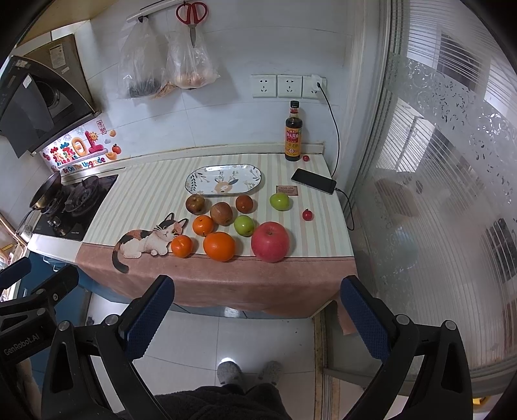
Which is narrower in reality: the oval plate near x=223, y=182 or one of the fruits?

fruits

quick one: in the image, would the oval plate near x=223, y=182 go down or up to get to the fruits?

down

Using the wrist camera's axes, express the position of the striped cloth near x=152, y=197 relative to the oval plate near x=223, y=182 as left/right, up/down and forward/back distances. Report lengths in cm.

28.2 left / 4.9 down / 1.1 back

